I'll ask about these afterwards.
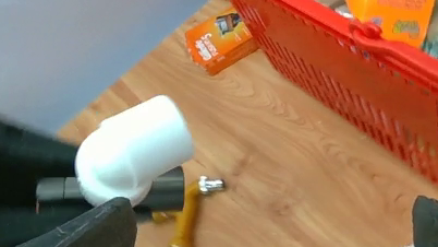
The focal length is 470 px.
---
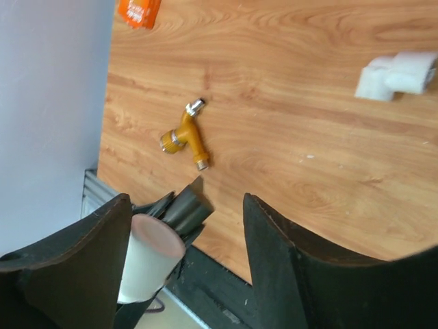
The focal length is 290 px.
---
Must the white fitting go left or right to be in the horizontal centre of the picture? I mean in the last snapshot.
left
